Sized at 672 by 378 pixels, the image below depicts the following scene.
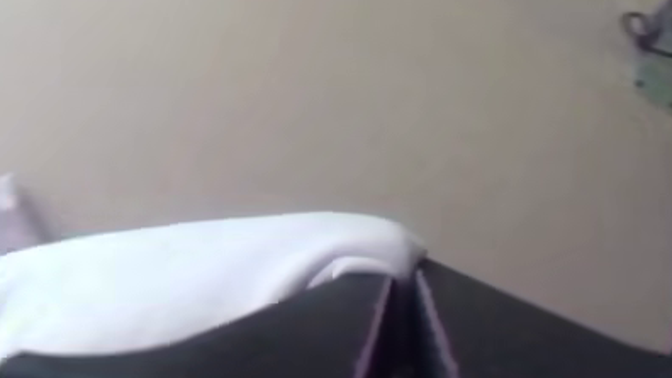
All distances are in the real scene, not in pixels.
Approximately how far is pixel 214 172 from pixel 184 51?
110 millimetres

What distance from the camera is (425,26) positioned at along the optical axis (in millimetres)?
496

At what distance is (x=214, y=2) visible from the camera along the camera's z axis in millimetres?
482

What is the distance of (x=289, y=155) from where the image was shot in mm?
443

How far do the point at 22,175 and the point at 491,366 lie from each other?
1.463 feet

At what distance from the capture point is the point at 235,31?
47.5 cm

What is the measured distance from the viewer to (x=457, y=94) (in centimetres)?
47.5

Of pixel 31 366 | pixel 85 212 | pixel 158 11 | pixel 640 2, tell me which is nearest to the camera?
pixel 31 366

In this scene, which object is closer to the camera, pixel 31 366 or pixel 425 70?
pixel 31 366

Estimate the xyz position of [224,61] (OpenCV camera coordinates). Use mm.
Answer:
(-92, -102, 464)

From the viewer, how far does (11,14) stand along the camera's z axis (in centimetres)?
45.8

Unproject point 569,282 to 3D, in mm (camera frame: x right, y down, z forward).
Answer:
(180, 77, 430)

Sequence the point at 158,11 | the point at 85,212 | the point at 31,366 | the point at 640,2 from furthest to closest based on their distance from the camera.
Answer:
1. the point at 640,2
2. the point at 158,11
3. the point at 85,212
4. the point at 31,366

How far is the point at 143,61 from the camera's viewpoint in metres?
0.457

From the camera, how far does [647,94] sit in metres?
0.498

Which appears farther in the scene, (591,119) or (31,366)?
(591,119)

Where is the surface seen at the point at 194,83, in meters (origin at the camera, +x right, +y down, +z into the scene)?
(-0.114, -0.082, 0.455)

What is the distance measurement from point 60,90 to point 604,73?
48.5 cm

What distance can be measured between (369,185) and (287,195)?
0.062 meters

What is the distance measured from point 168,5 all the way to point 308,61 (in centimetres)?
13.5

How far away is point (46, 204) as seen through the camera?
0.409 metres

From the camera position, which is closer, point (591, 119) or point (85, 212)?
point (85, 212)

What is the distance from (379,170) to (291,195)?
0.070m
